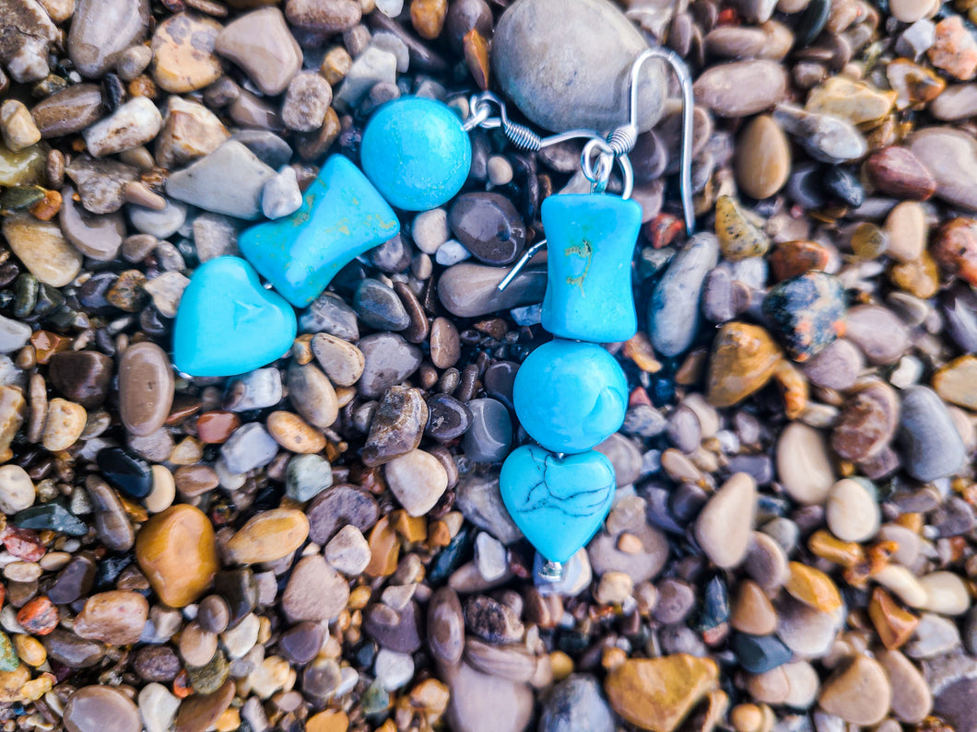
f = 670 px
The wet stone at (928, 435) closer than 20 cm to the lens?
Yes.
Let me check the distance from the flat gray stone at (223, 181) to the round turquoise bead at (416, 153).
1.8 cm.
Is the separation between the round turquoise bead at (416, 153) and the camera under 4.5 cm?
No.
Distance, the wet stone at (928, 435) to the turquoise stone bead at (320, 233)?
6.5 cm.
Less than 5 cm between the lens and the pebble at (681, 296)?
No.
